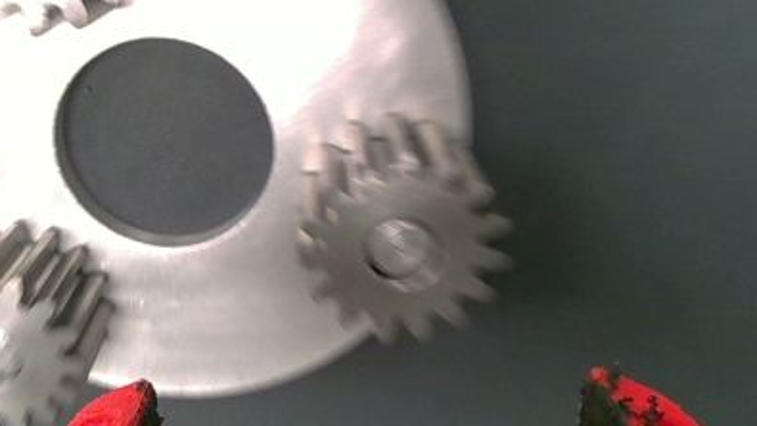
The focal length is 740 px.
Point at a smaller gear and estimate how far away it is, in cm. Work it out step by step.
Pixel: (397, 231)
Endpoints: (351, 143), (443, 317)
Size in the image = √((443 − 351)² + (317 − 143)²) = 197 px
Actual size ≈ 4.2 cm
Depth = focal length × actual size / size in the image = 740 × 4.2 / 197 = 15.8 cm
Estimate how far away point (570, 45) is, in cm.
16.6
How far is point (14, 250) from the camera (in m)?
0.167
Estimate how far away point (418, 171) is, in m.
0.140
